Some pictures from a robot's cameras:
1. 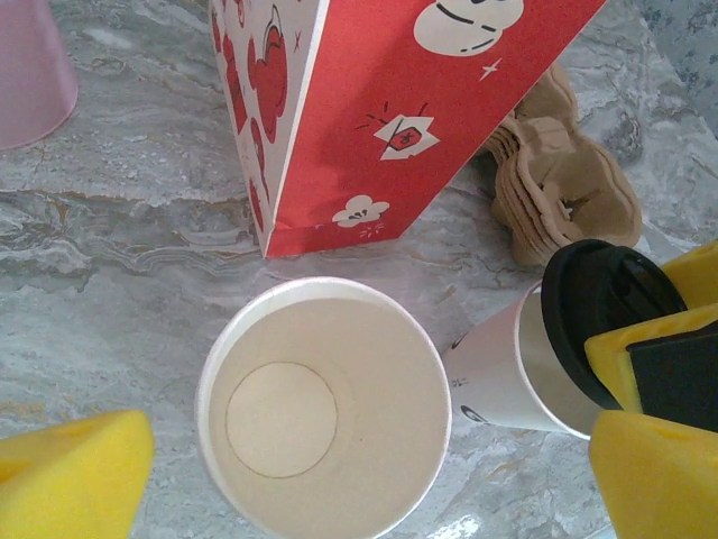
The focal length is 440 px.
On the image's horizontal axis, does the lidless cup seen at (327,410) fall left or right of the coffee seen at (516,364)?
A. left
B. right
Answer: A
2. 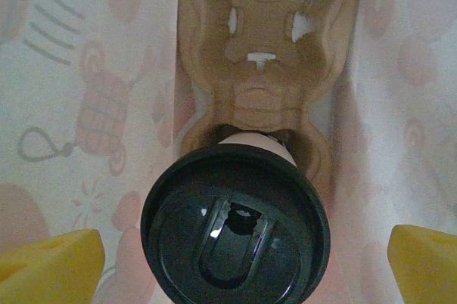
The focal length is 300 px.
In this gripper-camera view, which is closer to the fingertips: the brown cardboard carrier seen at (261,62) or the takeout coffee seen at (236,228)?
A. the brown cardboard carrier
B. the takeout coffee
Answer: B
